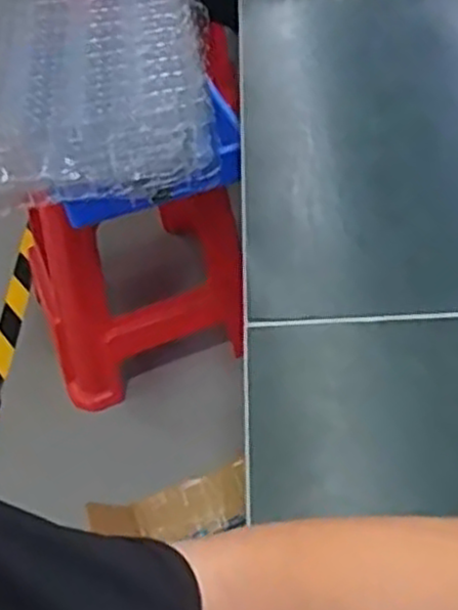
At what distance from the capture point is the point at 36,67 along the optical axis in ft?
3.500

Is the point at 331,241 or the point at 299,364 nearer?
the point at 299,364

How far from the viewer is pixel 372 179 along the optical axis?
0.719 m

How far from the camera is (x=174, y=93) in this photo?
3.264ft

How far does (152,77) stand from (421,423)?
0.705 meters

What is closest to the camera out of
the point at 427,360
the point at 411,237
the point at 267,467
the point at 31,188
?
the point at 267,467

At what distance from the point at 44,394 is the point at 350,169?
109.5cm

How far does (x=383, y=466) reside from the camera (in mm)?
511

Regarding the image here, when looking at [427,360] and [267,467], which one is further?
[427,360]

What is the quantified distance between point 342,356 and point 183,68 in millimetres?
609

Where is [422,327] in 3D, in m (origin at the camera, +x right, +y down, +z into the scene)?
(0.146, 0.016, 0.581)

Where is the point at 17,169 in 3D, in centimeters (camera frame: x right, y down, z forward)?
(-26.3, -16.9, 93.7)

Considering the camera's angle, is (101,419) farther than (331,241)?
Yes

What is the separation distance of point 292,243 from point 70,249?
655 mm

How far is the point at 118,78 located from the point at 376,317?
627 mm

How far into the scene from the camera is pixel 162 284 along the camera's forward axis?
5.633 ft

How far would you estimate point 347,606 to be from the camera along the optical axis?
367 mm

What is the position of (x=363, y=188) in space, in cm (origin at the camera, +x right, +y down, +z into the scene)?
(12.7, -11.0, 71.5)

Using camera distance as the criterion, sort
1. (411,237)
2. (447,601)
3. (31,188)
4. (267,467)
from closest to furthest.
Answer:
(447,601) < (267,467) < (411,237) < (31,188)

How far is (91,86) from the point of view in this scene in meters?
1.038

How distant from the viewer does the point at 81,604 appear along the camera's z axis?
11.53 inches

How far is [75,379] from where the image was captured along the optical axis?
4.775 ft

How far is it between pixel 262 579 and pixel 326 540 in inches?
1.49
